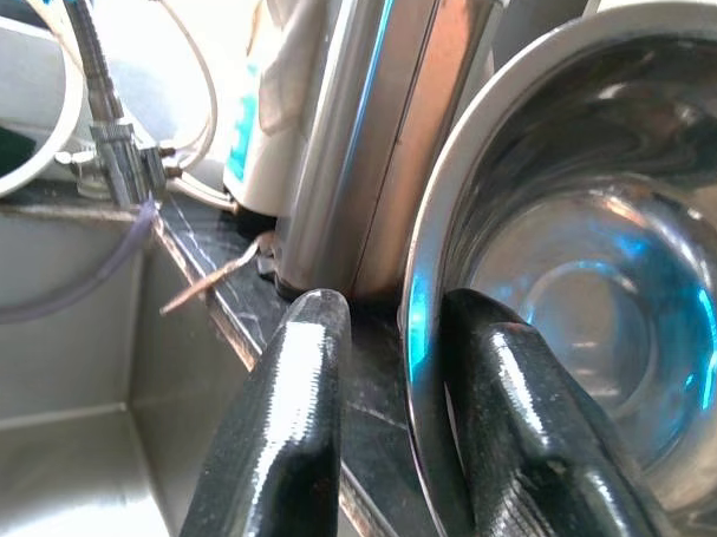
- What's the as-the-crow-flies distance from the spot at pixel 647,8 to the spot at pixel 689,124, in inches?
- About 1.7 inches.
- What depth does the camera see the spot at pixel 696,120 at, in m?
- About 0.129 metres.
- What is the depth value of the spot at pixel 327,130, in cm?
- About 31.7 centimetres.
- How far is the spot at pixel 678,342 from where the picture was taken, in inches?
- About 5.7 inches.
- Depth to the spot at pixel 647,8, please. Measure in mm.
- About 102 millimetres.
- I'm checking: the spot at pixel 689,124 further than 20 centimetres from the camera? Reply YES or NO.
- NO.
